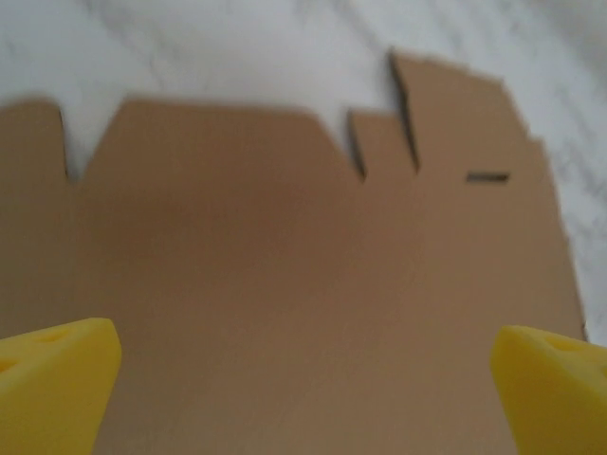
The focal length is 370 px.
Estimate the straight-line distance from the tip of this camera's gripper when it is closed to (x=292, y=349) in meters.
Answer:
0.121

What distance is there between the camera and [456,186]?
0.999ft

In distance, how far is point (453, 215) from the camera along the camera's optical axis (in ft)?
0.974

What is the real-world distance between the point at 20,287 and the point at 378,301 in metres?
0.194

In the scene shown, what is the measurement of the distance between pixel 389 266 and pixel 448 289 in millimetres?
59

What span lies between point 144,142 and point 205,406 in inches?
5.38

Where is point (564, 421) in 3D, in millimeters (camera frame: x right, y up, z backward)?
(49, -37, -69)

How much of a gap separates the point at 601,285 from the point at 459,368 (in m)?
0.238

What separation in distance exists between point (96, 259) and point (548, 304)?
36.6cm

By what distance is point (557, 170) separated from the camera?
0.388 meters

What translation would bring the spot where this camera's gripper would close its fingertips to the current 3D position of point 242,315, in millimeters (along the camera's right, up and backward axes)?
(-33, -18, -102)

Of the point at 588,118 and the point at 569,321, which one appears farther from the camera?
the point at 588,118

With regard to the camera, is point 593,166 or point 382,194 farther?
point 593,166

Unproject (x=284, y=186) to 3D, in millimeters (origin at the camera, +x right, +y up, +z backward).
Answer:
(-11, 24, -227)

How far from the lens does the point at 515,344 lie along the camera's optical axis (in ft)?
0.277

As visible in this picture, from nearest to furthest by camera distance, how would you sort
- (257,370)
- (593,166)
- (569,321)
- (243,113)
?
(257,370) < (243,113) < (569,321) < (593,166)

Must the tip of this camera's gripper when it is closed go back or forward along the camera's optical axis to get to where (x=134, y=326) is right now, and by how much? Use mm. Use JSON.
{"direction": "forward", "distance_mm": 77}

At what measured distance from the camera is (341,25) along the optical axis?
27.6cm

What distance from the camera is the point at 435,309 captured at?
0.269 metres

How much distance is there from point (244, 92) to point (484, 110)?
23.7 centimetres

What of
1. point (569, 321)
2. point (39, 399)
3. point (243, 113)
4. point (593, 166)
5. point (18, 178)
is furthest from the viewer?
point (593, 166)

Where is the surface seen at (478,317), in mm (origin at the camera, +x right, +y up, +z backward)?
(138, -72, -290)

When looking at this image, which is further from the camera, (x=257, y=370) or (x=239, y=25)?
(x=239, y=25)

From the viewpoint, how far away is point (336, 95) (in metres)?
0.262

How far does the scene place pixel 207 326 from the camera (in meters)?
0.188

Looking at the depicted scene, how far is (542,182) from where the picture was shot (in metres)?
0.368

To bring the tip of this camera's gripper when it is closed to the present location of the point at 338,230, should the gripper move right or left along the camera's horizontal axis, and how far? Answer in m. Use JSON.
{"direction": "right", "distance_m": 0.022}
